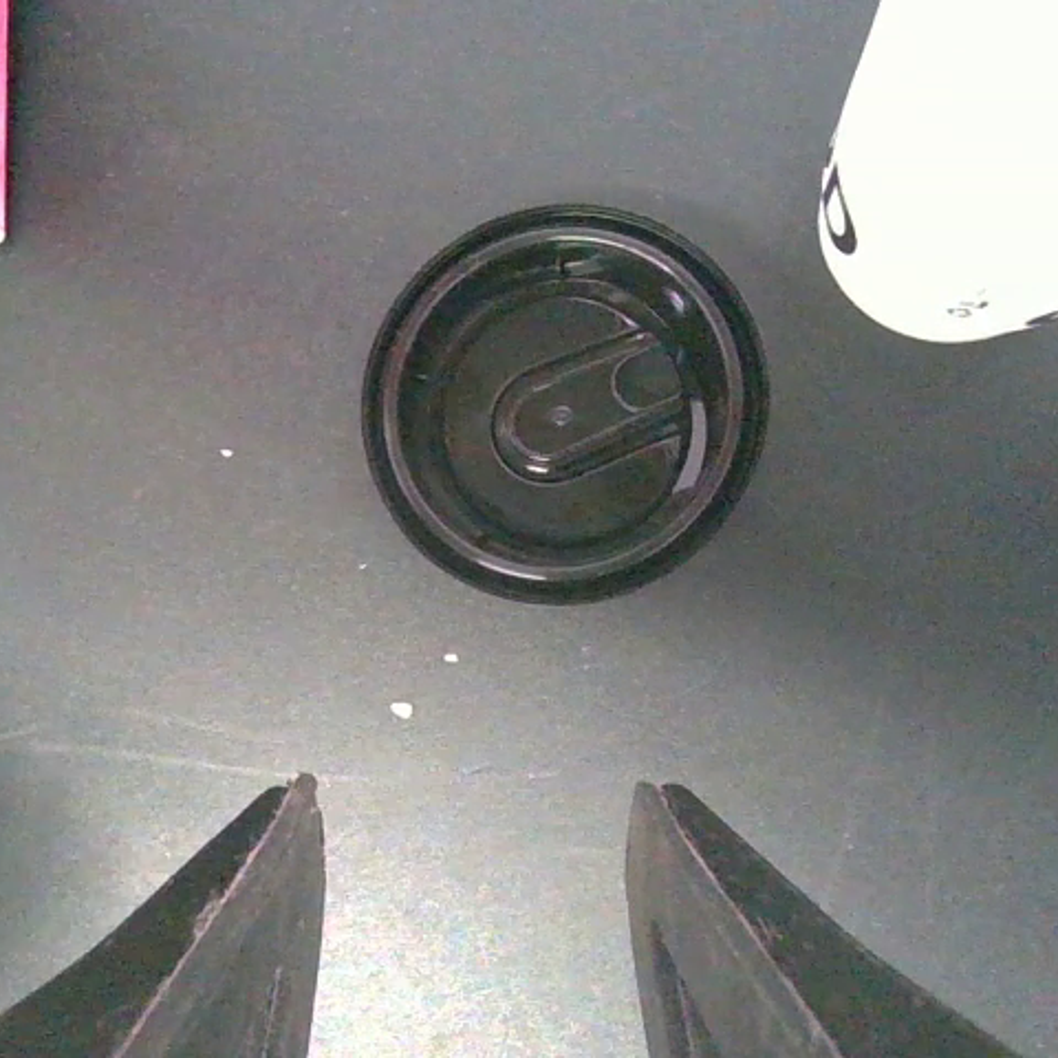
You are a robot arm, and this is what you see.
camera to the black lid at 565,402 distance pls
Tell me briefly.
20.5cm.

Compared to 20cm, is the black lid at 565,402 wider?
No

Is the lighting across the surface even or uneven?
The lighting is uneven, with a bright patch of glare at the bottom of the image.

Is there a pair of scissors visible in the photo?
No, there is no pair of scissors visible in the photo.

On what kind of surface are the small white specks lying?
On a dark grey surface.

